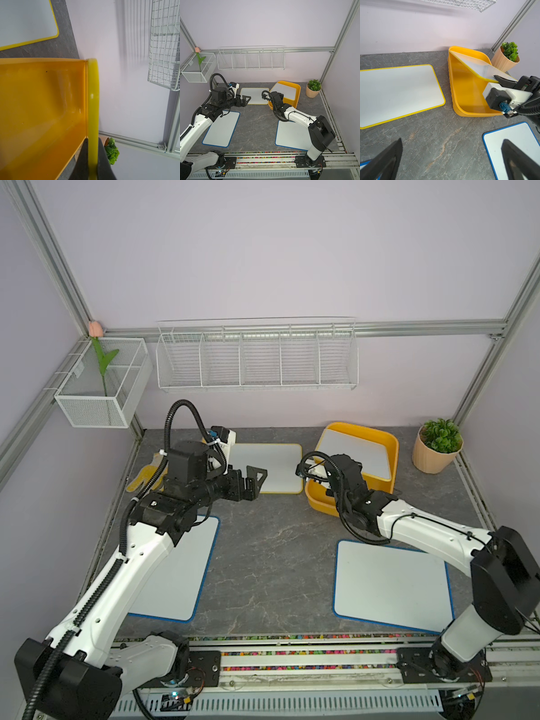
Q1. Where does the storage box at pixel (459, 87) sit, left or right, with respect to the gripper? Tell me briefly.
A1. The storage box at pixel (459, 87)? right.

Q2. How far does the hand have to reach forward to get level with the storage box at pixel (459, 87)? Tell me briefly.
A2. Still 38.2 cm.

